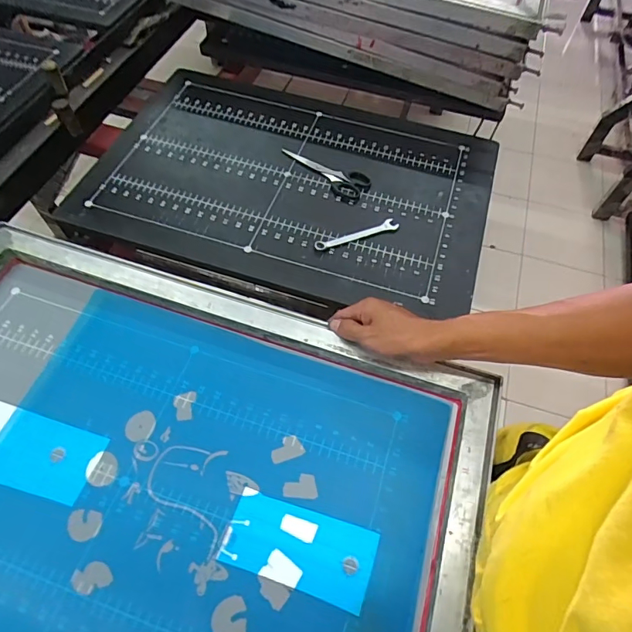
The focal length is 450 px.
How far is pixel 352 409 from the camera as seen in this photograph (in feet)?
1.654

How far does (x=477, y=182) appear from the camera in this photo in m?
0.712

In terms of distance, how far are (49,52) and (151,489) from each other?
887 millimetres

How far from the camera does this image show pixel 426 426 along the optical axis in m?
0.496

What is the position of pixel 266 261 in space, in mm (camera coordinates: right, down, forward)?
(-69, -75, 614)

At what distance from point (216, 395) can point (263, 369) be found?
6.1 cm

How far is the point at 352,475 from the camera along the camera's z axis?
1.530ft

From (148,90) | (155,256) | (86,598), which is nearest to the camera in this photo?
(86,598)

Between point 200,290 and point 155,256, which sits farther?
point 155,256

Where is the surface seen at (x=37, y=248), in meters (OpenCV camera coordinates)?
(-0.358, -0.087, 0.572)

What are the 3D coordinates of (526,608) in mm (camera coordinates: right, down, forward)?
(124, 172, 262)

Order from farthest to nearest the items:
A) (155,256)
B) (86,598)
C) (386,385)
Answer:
(155,256), (386,385), (86,598)

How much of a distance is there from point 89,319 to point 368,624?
0.457 m

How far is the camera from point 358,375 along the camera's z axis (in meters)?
0.524

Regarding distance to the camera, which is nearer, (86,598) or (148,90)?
(86,598)

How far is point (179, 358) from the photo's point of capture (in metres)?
0.529

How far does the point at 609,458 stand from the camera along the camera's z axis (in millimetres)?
251

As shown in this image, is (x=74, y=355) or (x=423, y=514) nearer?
(x=423, y=514)

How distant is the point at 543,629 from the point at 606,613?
6.1cm

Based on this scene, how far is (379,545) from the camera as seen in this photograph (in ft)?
1.429

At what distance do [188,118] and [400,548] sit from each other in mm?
727

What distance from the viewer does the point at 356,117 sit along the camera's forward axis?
0.782 m

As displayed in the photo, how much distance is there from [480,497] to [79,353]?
473 mm
